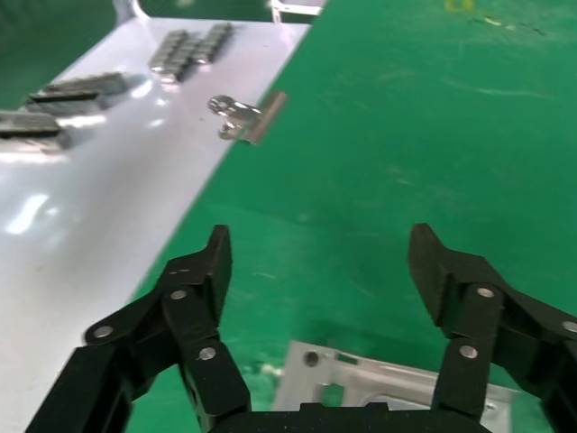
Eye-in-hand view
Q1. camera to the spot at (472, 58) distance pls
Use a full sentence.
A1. The spot at (472, 58) has a depth from the camera of 40.0 cm.

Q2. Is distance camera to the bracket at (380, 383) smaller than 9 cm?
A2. no

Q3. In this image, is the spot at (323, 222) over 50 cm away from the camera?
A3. no

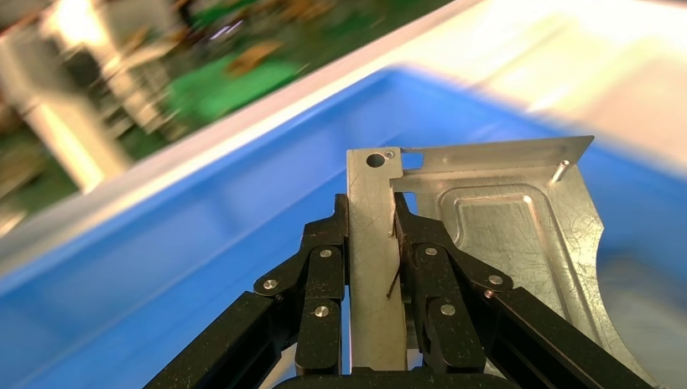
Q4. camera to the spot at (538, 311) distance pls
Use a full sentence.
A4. The spot at (538, 311) has a depth from the camera of 9.3 cm.

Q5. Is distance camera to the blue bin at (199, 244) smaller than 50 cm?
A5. yes

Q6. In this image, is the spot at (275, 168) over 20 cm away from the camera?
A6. yes

